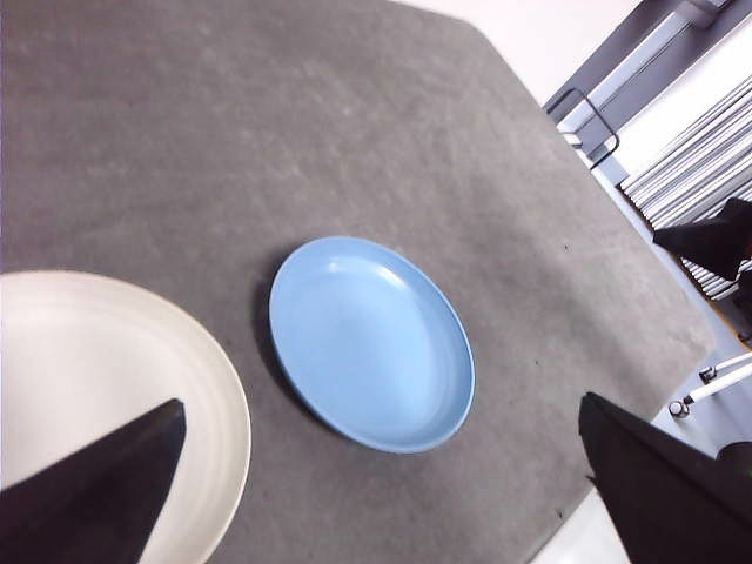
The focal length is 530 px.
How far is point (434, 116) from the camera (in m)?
0.779
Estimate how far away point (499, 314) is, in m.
0.603
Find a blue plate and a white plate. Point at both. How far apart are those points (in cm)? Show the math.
Blue plate: pixel (370, 341), depth ≈ 46.2 cm
White plate: pixel (95, 401), depth ≈ 32.2 cm
Difference in the image plane ≈ 16.3 cm
Depth difference = 46.2 - 32.2 = 14.0 cm
Total distance = sqrt(difference in the image plane^2 + depth difference^2) = sqrt(16.3^2 + 14.0^2) = 21.5 cm
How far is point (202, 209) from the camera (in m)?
0.446
